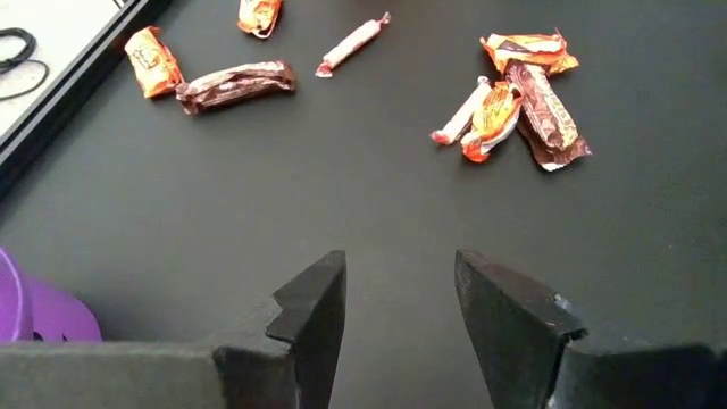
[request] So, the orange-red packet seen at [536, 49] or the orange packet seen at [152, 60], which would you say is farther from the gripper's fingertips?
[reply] the orange packet
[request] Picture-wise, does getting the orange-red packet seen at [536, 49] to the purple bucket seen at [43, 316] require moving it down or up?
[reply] down
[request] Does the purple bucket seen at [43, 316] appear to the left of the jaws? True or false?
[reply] true
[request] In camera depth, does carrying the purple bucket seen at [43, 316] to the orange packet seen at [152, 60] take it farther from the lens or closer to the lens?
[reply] farther
